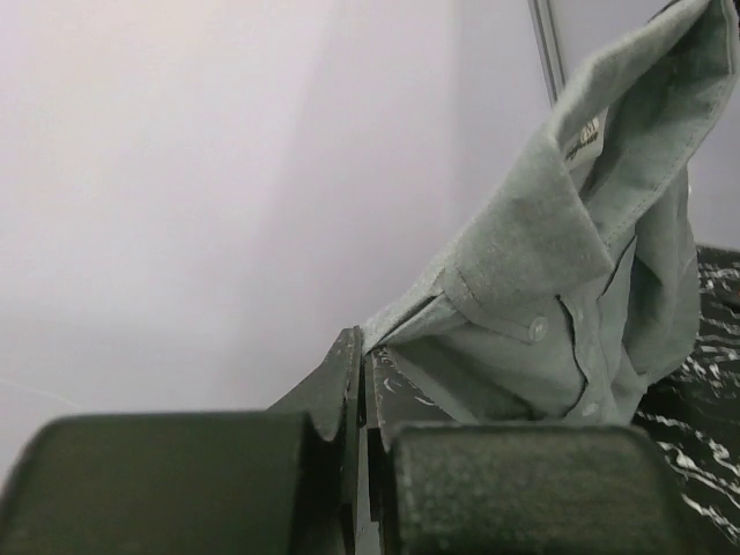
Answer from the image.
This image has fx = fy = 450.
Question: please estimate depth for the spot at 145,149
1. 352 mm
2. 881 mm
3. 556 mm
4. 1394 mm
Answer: 3

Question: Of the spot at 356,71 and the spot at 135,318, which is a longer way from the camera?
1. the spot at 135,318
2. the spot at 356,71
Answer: 2

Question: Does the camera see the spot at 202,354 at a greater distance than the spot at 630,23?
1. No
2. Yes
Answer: 1

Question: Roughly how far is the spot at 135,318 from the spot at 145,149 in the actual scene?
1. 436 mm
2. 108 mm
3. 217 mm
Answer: 3

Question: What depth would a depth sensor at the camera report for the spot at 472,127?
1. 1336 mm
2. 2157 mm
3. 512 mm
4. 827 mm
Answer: 4

